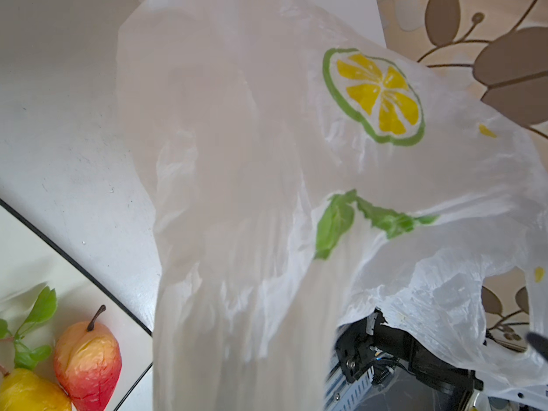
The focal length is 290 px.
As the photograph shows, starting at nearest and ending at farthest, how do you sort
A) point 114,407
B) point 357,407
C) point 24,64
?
point 24,64
point 114,407
point 357,407

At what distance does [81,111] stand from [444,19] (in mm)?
657

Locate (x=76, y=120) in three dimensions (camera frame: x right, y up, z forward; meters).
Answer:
(-0.186, 0.074, 0.242)

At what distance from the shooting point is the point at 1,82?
0.667 ft

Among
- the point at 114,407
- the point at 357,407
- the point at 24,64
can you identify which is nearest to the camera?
the point at 24,64

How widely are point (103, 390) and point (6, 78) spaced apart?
0.836 ft

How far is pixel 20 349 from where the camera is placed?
205 millimetres

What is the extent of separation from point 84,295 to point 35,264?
0.05 meters

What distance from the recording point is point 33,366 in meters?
0.21

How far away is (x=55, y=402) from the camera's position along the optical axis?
0.670 feet

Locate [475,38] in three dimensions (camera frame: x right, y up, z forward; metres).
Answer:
(0.354, 0.284, 0.582)

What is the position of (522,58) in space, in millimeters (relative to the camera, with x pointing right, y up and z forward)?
(406, 233, 556)

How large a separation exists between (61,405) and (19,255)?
11.4 cm

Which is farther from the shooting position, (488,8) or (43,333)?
(488,8)

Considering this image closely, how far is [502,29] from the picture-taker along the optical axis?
21.86 inches

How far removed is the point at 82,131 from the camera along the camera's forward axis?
0.807 ft

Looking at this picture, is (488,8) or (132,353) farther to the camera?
(488,8)

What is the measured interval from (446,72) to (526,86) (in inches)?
4.79

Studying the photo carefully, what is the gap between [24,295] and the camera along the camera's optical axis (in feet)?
0.70

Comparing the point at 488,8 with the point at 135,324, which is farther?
the point at 488,8

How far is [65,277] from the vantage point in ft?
0.77

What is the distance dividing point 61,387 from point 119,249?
0.366 feet

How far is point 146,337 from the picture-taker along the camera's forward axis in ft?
0.93
